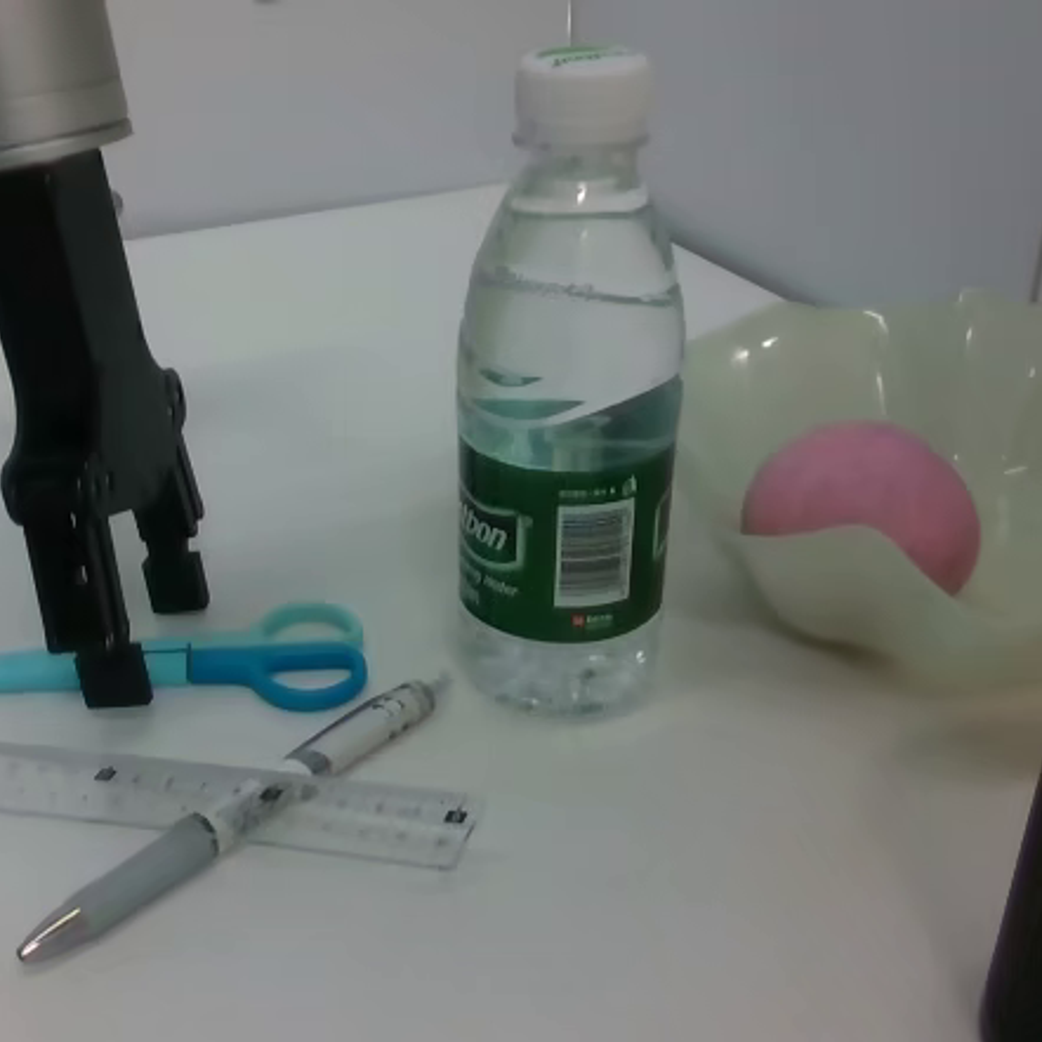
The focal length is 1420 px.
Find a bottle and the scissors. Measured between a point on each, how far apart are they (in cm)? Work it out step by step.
Bottle: pixel (569, 359), depth ≈ 36.1 cm
Scissors: pixel (248, 658), depth ≈ 44.2 cm
Difference across the image ≈ 11.8 cm
Depth difference = 44.2 - 36.1 = 8.1 cm
Straight-line distance = √(difference across the image² + depth difference²) = √(11.8² + 8.1²) = 14.3 cm
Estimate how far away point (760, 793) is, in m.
0.385
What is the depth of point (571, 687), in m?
0.409
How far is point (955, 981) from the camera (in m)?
0.327
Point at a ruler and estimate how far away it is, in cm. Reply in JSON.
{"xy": [350, 819], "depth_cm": 38.1}
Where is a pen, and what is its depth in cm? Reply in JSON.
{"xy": [196, 842], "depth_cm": 36.5}
